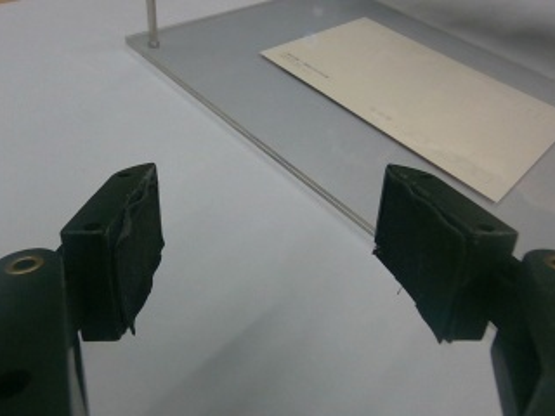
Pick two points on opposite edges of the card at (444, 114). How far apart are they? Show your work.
Real size ≈ 18.8 cm
Edge pixels: (296, 40), (536, 160)
Apparent size = √((536 - 296)² + (160 - 40)²) = 268 px
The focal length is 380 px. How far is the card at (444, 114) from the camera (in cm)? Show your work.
Distance from the camera = focal length × real size / apparent size = 380 × 18.8 / 268 = 26.7 cm
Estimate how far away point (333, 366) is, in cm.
13.3
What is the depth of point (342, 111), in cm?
24.1
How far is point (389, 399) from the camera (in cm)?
12.6
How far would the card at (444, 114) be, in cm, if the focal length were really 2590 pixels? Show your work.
Distance from the camera = focal length × real size / apparent size = 2590 × 18.8 / 268 = 181.7 cm
